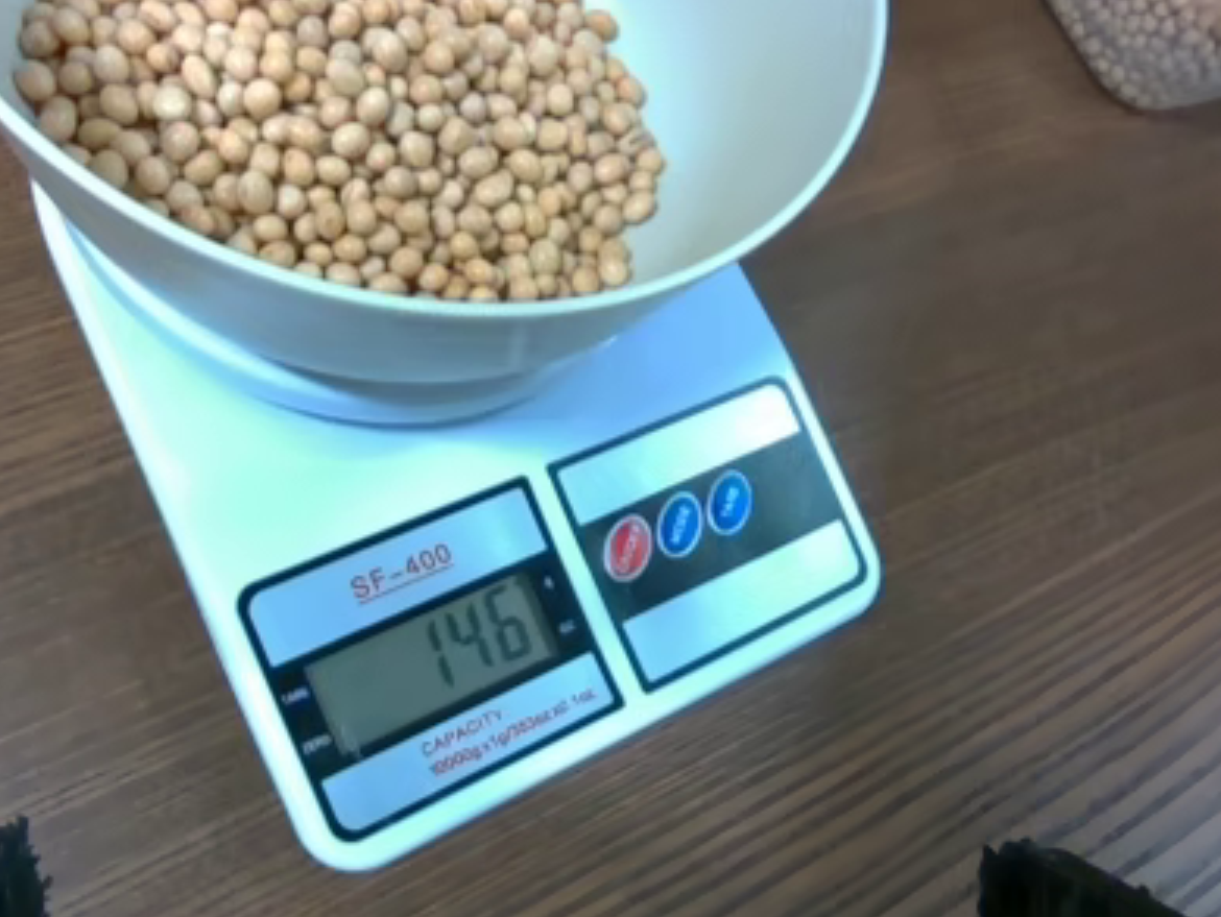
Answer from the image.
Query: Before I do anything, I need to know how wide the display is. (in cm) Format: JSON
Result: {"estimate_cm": 1.9}
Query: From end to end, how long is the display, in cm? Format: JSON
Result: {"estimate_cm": 5.0}
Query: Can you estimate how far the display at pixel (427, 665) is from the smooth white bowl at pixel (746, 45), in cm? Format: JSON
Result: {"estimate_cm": 14.7}
